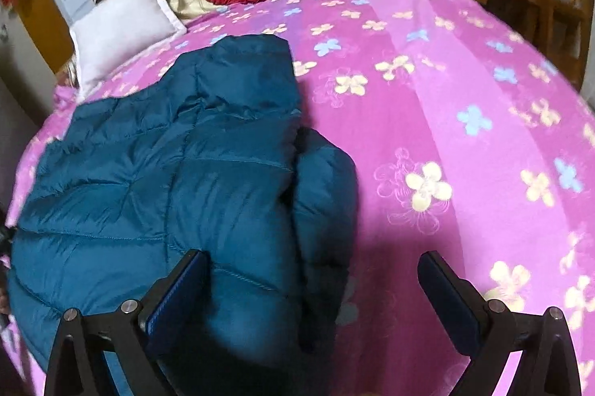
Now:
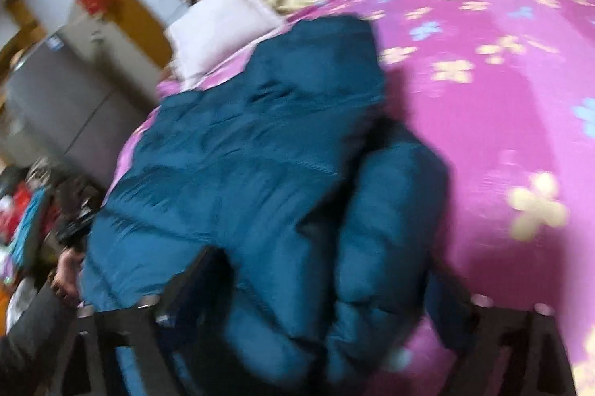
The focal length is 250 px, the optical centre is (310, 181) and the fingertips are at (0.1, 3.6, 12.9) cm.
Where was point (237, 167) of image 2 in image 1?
[186, 171]
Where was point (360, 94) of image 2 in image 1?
[280, 108]
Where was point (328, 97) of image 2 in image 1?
[252, 109]
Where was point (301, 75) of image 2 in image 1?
[229, 89]
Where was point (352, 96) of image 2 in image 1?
[274, 109]
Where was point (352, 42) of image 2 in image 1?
[274, 61]
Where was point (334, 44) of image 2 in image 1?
[259, 62]
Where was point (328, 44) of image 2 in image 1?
[253, 62]
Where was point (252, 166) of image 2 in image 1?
[204, 168]
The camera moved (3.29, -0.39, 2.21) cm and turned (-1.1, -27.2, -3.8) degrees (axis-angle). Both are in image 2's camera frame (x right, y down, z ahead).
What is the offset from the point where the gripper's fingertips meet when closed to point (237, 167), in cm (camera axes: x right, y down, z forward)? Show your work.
In image 1: (186, 171)
Lens distortion: too large to triangulate
Depth by eye ≈ 12.0 cm
Right of the camera = (x - centre x) · depth / focal length = (237 - 310) · 12.0 / 250 = -3.5 cm
Down from the camera = (y - centre y) · depth / focal length = (167 - 181) · 12.0 / 250 = -0.7 cm
Offset = (right, down, depth) - fingertips = (-3.5, -0.7, 12.0) - (0.1, 3.6, 12.9) = (-3.6, -4.3, -0.9) cm
Between the fingers? no
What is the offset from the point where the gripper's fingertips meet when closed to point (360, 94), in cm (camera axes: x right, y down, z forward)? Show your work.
In image 1: (280, 108)
Lens distortion: too large to triangulate
Depth by eye ≈ 14.0 cm
Right of the camera ≈ 3.0 cm
Down from the camera ≈ -5.2 cm
Offset = (right, down, depth) - fingertips = (3.0, -5.2, 14.0) - (0.1, 3.6, 12.9) = (2.9, -8.8, 1.1) cm
Between the fingers? no
